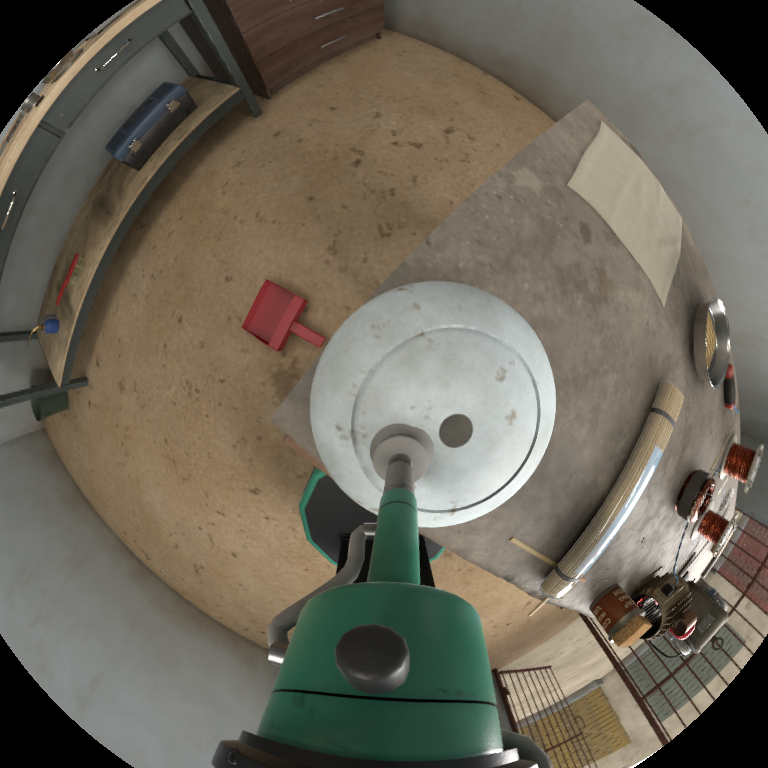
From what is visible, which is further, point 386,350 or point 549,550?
point 549,550

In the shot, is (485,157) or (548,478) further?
(485,157)

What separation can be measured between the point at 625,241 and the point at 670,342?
6.41 inches

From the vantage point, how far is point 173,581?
1.190 metres

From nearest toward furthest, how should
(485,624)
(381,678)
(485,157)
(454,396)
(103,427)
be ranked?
(381,678)
(454,396)
(485,157)
(103,427)
(485,624)

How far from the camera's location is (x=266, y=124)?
2.647ft

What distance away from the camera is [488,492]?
19.1 cm

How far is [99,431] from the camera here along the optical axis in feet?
3.325

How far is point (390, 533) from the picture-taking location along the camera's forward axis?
3.63 inches

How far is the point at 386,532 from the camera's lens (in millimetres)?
93

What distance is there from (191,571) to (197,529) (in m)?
0.467

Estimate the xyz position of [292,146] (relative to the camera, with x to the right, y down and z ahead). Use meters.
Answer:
(-0.398, -1.033, 0.840)

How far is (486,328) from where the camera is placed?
17.4 centimetres

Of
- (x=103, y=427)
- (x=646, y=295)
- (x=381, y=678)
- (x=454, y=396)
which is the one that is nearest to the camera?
(x=381, y=678)

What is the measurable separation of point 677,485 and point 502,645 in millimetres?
2219

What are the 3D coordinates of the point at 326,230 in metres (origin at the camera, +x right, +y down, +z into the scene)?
(-0.216, -0.578, 0.914)

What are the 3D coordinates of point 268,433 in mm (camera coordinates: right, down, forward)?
(-462, 198, 1028)

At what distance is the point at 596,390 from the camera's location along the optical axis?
24.5cm

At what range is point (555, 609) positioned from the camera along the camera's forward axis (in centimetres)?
130.0

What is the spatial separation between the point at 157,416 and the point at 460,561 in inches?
65.06

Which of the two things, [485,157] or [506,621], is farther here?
[506,621]

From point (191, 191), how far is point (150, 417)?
1.108 meters

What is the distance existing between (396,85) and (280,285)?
47.26 inches
